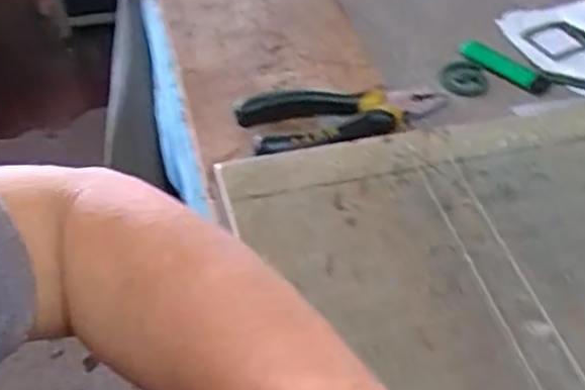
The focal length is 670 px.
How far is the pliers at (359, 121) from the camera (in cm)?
48.1
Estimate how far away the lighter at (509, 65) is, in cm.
54.1
